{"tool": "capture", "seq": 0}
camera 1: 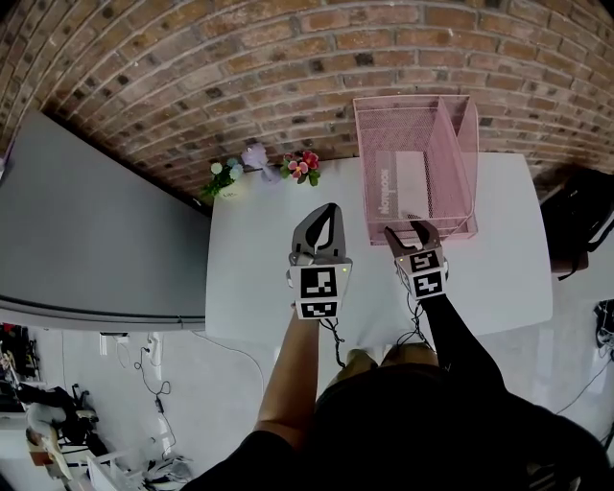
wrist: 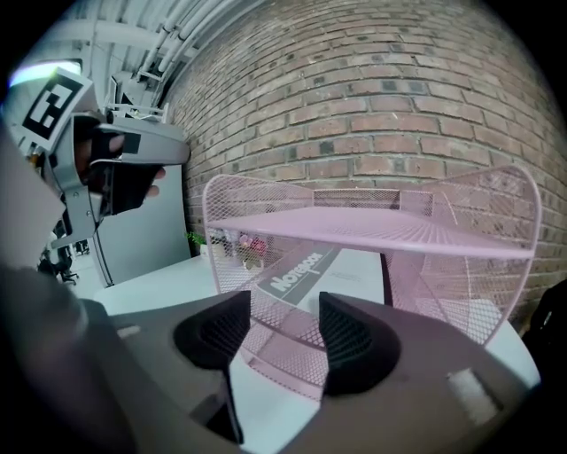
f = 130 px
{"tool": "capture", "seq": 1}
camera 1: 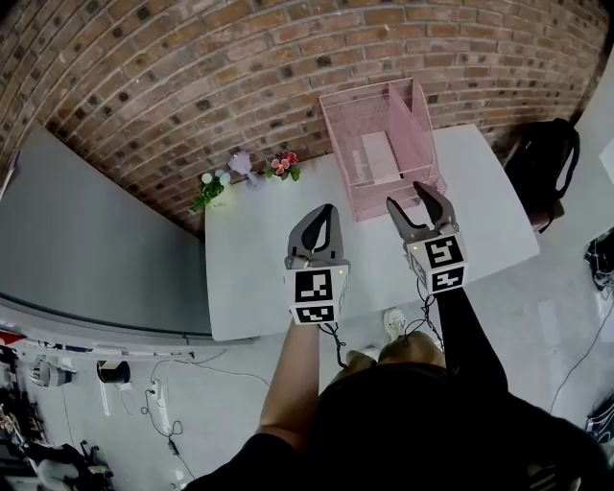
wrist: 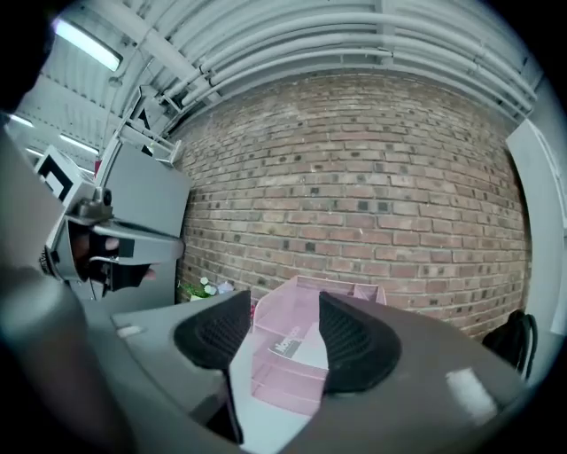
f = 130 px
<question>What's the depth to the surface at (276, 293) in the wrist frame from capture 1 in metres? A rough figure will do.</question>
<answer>0.32 m.</answer>
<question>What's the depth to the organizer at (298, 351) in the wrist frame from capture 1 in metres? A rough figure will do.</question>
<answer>0.24 m.</answer>
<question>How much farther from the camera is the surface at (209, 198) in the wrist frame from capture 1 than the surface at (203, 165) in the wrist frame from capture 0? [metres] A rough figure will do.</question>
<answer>0.15 m.</answer>
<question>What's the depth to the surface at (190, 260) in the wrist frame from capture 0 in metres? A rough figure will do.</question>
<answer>0.55 m.</answer>
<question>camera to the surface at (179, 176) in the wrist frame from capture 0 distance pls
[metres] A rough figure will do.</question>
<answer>0.65 m.</answer>
